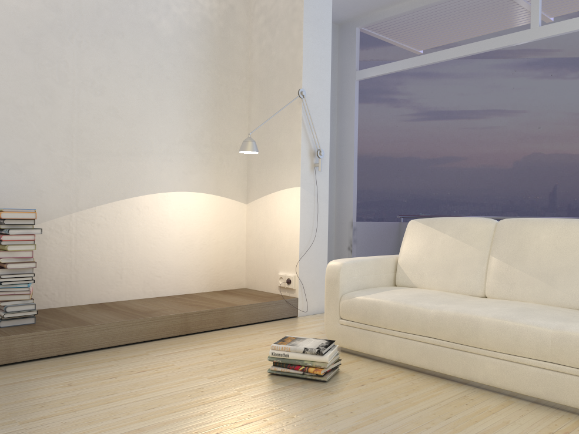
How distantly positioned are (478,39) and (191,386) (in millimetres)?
10290

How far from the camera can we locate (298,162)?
4351mm

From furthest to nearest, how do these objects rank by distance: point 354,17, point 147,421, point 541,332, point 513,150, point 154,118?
point 513,150 > point 354,17 > point 154,118 > point 541,332 > point 147,421

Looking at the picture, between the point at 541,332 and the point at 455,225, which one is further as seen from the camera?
the point at 455,225

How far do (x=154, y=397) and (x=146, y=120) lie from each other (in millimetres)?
2428

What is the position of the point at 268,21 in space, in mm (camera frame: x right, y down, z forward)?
(-189, -1749, 4656)

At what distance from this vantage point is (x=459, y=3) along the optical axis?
6.42 meters

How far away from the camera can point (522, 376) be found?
2434 millimetres

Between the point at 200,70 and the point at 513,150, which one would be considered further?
the point at 513,150

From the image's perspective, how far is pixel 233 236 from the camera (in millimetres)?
4750

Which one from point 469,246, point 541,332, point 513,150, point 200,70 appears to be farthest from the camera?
point 513,150

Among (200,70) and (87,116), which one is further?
(200,70)

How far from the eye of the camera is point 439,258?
339 centimetres

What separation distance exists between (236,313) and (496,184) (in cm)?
791

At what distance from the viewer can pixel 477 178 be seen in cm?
1033

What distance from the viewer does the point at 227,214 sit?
4.70m

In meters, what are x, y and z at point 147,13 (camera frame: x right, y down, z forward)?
(-1.13, -1.62, 4.13)

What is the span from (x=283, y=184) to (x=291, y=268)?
0.72m

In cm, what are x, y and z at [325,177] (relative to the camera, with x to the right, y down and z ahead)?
(32, -35, 455)

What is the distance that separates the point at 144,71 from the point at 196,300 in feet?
6.09

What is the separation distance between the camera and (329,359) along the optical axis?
2.70 meters

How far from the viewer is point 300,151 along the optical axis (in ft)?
14.2

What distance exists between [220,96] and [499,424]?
11.4ft
